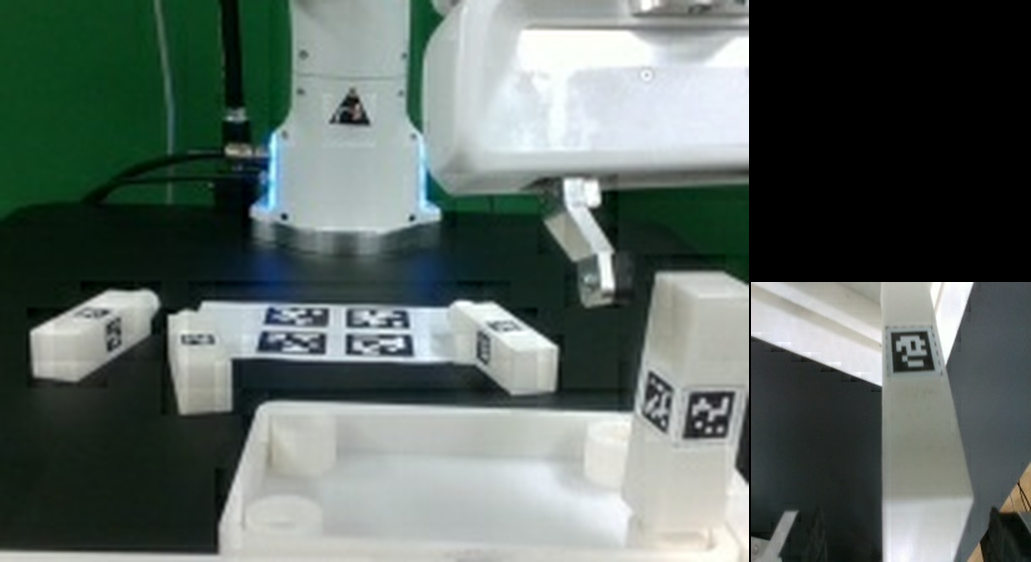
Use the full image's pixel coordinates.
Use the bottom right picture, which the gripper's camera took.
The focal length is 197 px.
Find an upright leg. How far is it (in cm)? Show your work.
Location: (920, 445)
Edges: (883, 422), (957, 421)
Size in the image = √((957 - 883)² + (422 - 421)²) = 74 px
Actual size ≈ 3.0 cm
Distance from the camera = focal length · actual size / size in the image = 197 · 3.0 / 74 = 8.0 cm
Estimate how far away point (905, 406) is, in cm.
8.2
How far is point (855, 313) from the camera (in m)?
0.160
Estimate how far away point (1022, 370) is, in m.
0.218
